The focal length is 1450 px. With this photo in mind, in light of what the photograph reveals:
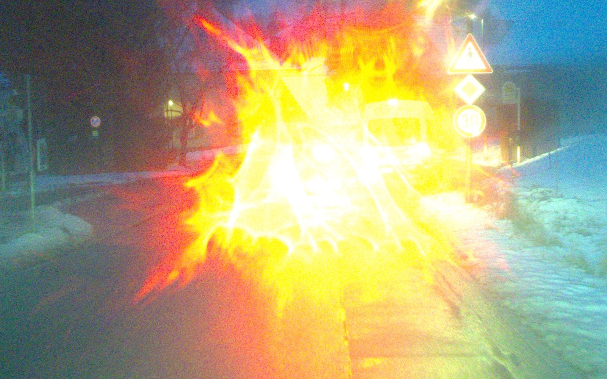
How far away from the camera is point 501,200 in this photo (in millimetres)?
26426

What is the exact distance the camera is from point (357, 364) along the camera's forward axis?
9932 millimetres

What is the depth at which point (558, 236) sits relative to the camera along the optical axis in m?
19.2

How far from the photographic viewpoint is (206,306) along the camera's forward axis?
527 inches

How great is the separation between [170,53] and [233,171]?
53.5 meters

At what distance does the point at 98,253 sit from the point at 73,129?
37446 millimetres

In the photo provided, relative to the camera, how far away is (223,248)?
71.2 feet

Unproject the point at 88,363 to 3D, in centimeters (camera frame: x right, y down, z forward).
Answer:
(-147, 119, 1002)

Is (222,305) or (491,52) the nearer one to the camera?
(222,305)

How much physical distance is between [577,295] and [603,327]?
2.43m

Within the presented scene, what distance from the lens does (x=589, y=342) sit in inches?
416

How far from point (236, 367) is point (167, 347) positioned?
1.07 metres

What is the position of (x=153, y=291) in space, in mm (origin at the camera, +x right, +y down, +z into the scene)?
(-1566, 1061, 15275)

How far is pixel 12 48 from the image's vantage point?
28.3 metres

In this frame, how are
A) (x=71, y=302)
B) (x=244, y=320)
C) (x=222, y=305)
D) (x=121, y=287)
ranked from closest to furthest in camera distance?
(x=244, y=320), (x=222, y=305), (x=71, y=302), (x=121, y=287)

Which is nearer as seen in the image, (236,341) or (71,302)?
(236,341)

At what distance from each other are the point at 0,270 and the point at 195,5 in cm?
4243

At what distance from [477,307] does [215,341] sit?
53.8ft

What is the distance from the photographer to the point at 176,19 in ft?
206

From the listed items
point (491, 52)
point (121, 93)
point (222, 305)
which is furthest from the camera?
point (121, 93)

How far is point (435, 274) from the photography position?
26.9 meters

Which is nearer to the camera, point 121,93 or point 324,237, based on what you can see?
point 324,237

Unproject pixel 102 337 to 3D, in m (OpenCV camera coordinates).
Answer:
(-1.59, 1.16, 11.56)
